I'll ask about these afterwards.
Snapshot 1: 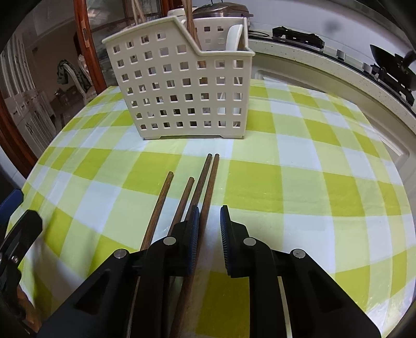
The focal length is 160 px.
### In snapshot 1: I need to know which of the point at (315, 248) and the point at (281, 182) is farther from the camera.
The point at (281, 182).

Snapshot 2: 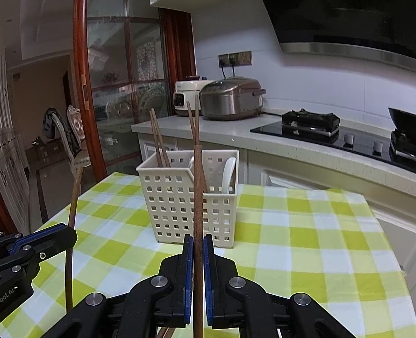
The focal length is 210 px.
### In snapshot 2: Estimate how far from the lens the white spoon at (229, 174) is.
33.4 cm.

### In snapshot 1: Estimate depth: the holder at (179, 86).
14.4 cm.

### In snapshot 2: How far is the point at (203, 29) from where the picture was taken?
128.4 cm.

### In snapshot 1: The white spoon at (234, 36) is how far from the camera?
13.4 cm.

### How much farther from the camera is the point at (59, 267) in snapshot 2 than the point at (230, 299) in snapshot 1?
19.0 cm.

